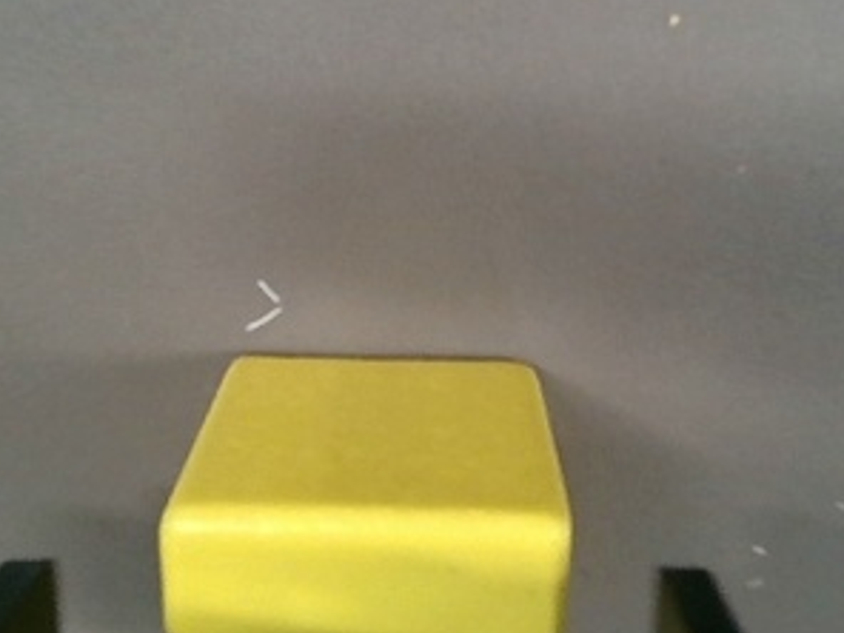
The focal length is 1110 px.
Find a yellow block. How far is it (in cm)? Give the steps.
Location: (366, 526)
Endpoints: (162, 599), (561, 606)
Span in pixels = √((561 - 162)² + (606 - 599)²) = 399 px
Real span ≈ 4.9 cm
Distance = focal length · real span / span in pixels = 1110 · 4.9 / 399 = 13.6 cm
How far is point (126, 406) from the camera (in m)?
0.183
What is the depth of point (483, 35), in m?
0.167
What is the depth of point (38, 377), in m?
0.182
